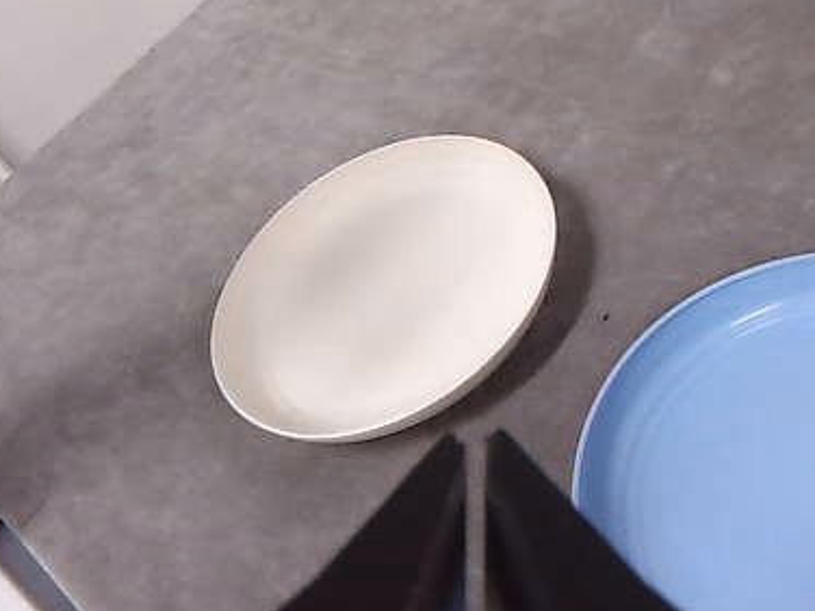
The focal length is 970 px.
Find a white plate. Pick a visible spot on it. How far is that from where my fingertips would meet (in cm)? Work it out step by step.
Where the fingertips would meet: at (478, 465), depth ≈ 12.3 cm
White plate: at (397, 276), depth ≈ 54.2 cm
Ahead = object depth − fingertip depth = 54.2 − 12.3 = 41.9 cm
Right of the fingertips ≈ -4.1 cm
Down from the fingertips ≈ -0.4 cm
Distance = √(ahead² + right² + down²) = √(41.9² + (-4.1)² + (-0.4)²) = 42.1 cm
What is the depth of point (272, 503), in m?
0.477
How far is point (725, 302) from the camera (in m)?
0.422
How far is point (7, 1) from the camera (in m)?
1.347
